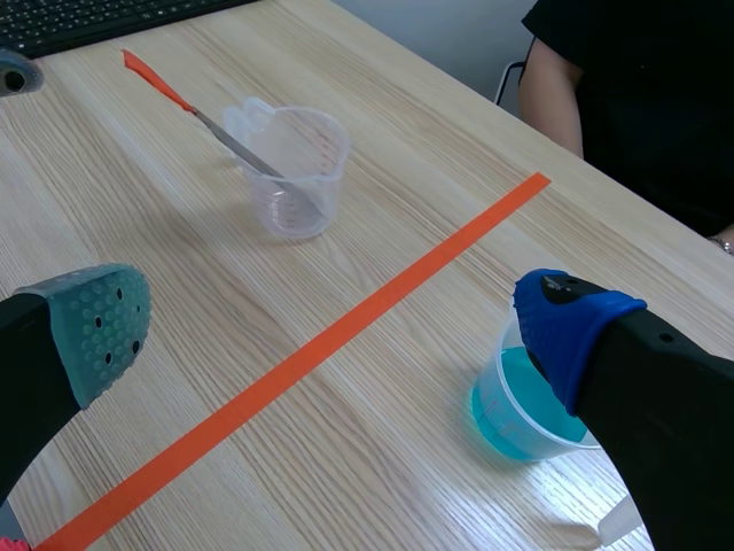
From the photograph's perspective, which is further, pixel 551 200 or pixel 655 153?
pixel 655 153

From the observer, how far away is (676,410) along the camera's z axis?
6.9 cm

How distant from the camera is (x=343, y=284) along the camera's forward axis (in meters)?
0.392

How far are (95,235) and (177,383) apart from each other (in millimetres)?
167

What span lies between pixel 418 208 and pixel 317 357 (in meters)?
0.188

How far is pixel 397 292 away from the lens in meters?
0.393

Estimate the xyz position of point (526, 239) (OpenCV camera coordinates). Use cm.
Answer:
(15.1, -3.3, 44.3)

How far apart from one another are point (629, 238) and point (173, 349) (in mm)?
442

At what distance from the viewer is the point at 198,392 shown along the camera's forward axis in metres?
0.326

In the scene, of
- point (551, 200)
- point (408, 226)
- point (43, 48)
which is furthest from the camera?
point (43, 48)

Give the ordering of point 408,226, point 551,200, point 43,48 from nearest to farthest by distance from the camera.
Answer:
point 408,226, point 551,200, point 43,48

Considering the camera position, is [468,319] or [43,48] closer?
[468,319]

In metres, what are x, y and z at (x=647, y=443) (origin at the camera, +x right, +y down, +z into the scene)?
(0.046, 0.029, 0.075)

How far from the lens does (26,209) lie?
40.4 centimetres

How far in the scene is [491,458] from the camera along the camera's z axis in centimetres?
32.0

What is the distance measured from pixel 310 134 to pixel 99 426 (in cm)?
28.2

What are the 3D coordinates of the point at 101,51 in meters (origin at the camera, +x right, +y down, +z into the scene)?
(-0.338, -0.275, 0.549)

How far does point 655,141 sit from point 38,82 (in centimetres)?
66.2

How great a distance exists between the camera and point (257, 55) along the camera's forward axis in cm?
57.8

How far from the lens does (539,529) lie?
297 mm

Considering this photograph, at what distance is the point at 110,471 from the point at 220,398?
0.264ft

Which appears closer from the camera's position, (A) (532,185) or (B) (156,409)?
(B) (156,409)

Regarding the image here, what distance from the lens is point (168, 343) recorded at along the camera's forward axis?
0.345 m
